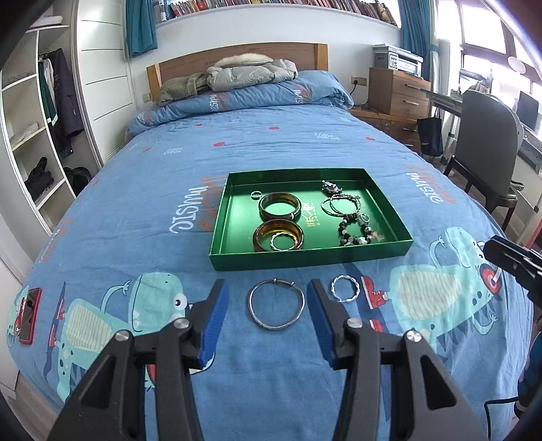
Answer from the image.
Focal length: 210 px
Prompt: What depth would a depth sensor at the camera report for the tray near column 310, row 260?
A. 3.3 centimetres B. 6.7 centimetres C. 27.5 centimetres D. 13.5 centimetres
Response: C

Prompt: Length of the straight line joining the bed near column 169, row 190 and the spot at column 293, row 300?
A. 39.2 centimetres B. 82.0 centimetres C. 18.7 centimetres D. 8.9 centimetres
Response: A

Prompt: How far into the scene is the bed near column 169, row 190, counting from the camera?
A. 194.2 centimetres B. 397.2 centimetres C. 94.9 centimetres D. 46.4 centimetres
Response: D

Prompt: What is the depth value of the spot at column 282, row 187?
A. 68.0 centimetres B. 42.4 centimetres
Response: B

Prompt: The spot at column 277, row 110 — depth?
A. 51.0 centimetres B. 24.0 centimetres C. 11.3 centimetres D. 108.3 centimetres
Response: D

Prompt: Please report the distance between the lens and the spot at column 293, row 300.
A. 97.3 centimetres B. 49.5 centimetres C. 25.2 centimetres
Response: C

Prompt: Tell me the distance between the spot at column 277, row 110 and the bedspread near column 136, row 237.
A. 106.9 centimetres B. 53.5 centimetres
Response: A

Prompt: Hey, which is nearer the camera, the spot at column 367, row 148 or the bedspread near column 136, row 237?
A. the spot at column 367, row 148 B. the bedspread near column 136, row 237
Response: B

